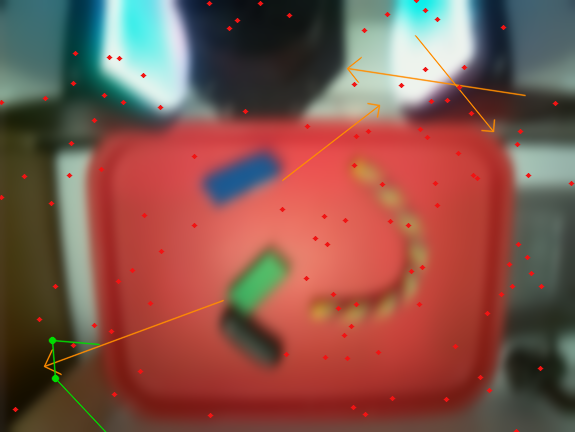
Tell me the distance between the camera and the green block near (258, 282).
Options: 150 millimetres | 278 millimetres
278 millimetres

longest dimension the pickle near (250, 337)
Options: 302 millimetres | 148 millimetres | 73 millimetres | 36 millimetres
73 millimetres

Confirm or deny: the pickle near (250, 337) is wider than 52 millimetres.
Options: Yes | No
No

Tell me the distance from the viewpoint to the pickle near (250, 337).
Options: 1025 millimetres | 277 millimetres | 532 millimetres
277 millimetres

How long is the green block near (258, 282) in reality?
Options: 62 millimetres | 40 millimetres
62 millimetres

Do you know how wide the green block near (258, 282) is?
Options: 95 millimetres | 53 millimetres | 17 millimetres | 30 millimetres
30 millimetres

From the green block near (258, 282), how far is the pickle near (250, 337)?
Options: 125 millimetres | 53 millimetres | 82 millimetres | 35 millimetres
53 millimetres

